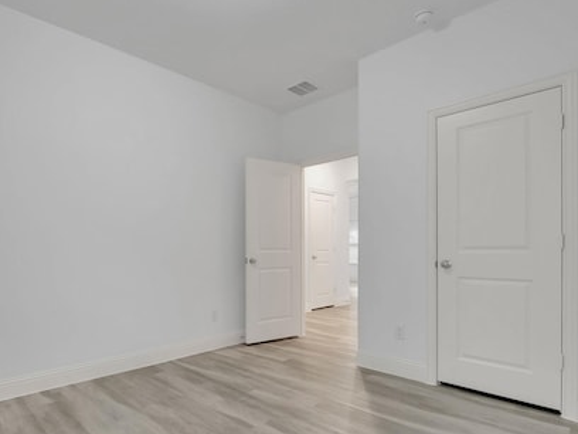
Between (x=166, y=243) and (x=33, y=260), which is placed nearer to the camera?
(x=33, y=260)

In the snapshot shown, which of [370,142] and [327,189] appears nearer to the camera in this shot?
[370,142]

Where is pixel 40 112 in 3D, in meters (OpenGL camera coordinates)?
(-1.92, 0.80, -2.70)

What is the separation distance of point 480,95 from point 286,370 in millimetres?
2613

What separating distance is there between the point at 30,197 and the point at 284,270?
2754 millimetres

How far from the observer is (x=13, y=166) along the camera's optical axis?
8.25ft

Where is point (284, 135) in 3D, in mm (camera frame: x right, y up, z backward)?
(-107, 1030, -4953)

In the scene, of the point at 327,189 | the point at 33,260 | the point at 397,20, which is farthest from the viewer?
the point at 327,189

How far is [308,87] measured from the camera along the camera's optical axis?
420cm

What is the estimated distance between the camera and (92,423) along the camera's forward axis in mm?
2035

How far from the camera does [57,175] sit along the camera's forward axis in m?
2.75

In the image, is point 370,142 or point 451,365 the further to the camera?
point 370,142

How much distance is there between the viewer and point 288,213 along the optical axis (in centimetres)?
456

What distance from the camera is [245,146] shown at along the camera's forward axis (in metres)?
4.47

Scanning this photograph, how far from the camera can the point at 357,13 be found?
298cm

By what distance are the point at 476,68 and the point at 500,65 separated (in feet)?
0.50

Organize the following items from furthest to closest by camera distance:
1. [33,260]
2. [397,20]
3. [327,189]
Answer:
[327,189] → [397,20] → [33,260]

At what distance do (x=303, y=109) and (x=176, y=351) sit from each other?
3.17 m

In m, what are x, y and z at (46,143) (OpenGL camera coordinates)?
(-1.89, 0.57, -2.71)

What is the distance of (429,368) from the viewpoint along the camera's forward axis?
3.02 metres

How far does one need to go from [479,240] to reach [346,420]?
5.34 feet

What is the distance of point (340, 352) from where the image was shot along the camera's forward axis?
384 cm

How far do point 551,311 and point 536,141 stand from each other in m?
1.12
